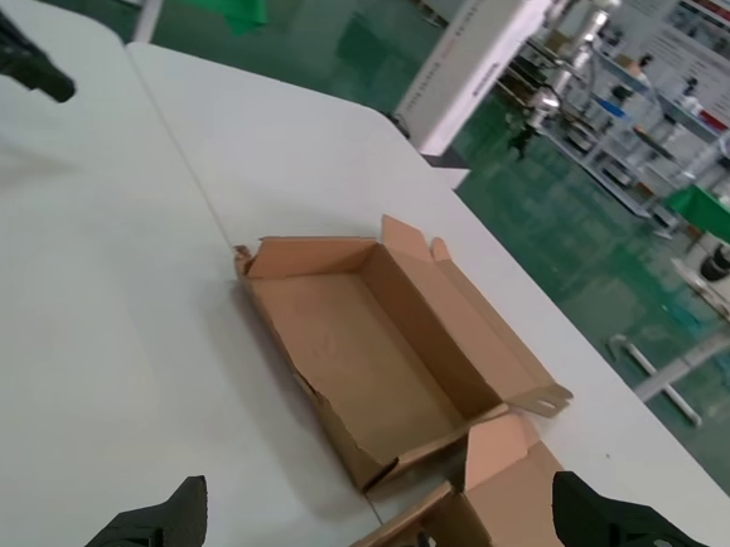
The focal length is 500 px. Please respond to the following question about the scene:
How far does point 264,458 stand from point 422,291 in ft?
0.87

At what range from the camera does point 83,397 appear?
13.39 inches

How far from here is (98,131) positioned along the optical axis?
0.56 meters

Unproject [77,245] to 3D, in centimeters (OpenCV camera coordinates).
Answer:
(-25.3, -2.5, 43.1)

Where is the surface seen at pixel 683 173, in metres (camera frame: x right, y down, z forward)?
(2.513, -0.790, 3.880)

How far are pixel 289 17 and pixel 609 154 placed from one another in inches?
113.06

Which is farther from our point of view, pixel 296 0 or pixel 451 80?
pixel 296 0

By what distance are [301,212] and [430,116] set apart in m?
1.75

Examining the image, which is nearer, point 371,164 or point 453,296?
point 453,296

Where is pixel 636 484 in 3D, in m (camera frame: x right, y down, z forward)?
(0.320, 0.249, 0.574)

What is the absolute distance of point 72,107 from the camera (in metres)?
0.56

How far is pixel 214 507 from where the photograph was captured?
0.33 m

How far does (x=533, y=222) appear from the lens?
3.20m

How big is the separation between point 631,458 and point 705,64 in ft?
14.42

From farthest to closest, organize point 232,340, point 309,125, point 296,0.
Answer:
point 296,0
point 309,125
point 232,340

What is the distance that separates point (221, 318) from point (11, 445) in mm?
189

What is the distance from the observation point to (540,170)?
404.7 centimetres

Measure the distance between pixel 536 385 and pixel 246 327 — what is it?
36.2 centimetres

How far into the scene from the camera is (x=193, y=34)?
103.05 inches

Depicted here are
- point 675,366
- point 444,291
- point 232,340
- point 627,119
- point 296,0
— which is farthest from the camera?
point 627,119

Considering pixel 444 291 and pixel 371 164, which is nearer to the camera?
pixel 444 291

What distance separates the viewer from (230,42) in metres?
2.79

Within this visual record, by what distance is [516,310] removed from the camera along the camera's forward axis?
74.5 cm
